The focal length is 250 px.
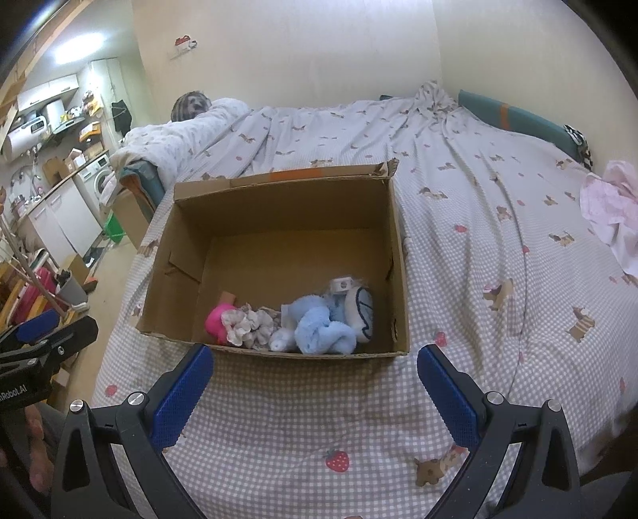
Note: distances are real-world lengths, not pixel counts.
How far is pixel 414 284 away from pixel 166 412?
303 mm

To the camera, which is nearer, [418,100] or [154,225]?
[154,225]

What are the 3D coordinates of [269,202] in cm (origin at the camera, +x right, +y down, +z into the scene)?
(-5.9, -9.3, 29.5)

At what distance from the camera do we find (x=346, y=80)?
125.5cm

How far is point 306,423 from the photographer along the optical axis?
0.708ft

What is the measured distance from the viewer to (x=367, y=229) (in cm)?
33.9

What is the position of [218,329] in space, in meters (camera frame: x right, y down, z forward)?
(-0.119, 0.063, 0.274)

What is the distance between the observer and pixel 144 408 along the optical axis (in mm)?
56

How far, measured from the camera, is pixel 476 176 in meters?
0.48

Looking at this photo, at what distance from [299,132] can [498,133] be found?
0.92 metres

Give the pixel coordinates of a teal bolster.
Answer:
[514,116]

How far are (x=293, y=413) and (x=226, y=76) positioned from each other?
6.126 ft

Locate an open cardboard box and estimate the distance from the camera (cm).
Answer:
[279,208], 30.7 cm

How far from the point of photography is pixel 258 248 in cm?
35.6

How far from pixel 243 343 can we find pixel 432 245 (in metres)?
0.30

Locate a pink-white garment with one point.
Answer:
[614, 204]

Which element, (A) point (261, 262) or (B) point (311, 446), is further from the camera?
(A) point (261, 262)

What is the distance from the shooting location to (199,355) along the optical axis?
0.09 m

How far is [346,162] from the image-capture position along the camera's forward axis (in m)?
0.63

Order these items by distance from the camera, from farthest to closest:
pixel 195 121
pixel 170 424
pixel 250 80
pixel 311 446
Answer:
pixel 250 80 > pixel 195 121 > pixel 311 446 > pixel 170 424
